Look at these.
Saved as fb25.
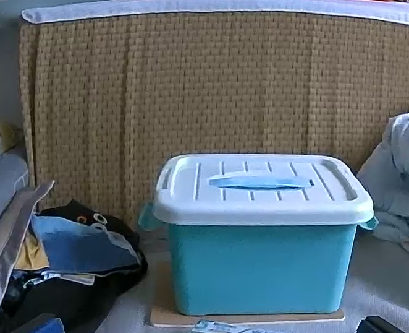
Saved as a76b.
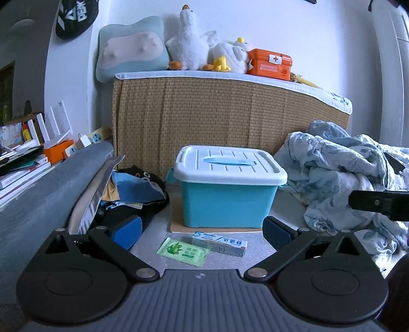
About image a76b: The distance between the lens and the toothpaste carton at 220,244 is 379mm.
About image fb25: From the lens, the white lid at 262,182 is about 580mm away.
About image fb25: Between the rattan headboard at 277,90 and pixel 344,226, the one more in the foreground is pixel 344,226.
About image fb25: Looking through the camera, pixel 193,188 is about 562mm away.
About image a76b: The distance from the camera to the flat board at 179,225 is 470mm.
